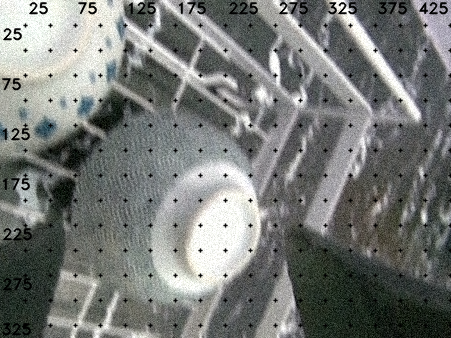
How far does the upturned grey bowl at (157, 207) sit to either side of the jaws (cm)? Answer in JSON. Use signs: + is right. {"right_cm": -0.8}
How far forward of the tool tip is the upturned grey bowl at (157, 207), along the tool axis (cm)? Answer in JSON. {"result_cm": 2.1}
